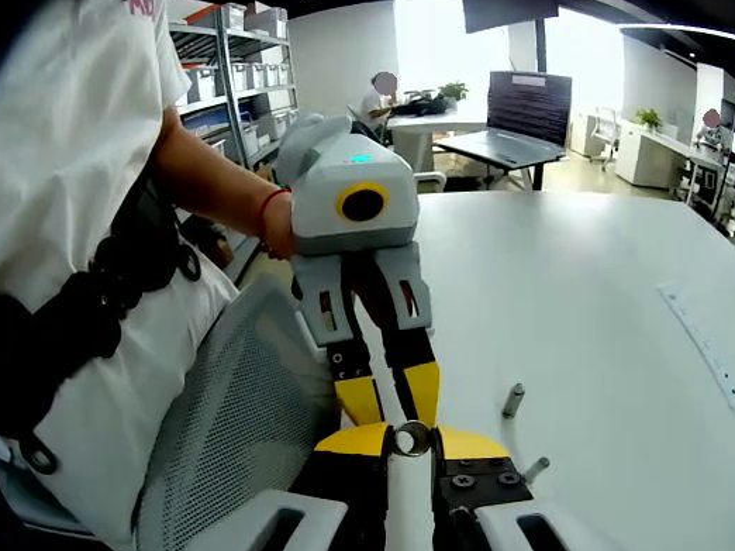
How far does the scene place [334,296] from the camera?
175 millimetres

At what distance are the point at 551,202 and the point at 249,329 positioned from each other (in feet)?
2.454

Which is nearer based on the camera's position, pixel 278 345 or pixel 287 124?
pixel 278 345

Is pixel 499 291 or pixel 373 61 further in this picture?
pixel 373 61

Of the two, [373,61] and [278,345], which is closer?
[278,345]

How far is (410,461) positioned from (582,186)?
3287mm

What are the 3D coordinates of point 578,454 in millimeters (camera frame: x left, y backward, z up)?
(-218, -216, -192)

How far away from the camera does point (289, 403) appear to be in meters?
0.309

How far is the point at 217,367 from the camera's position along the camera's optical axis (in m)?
0.259

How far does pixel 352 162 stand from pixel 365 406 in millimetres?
125

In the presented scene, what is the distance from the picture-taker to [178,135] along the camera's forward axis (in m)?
0.260

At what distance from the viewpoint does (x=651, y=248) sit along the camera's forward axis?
45.3 cm

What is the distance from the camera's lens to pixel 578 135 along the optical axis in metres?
3.194

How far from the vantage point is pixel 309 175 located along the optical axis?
149 mm

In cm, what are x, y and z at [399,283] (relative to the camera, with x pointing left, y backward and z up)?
(-2.0, -18.5, -0.5)

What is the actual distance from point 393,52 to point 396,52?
1.47 inches

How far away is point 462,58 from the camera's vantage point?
3.110m

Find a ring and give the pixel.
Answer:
(411, 438)
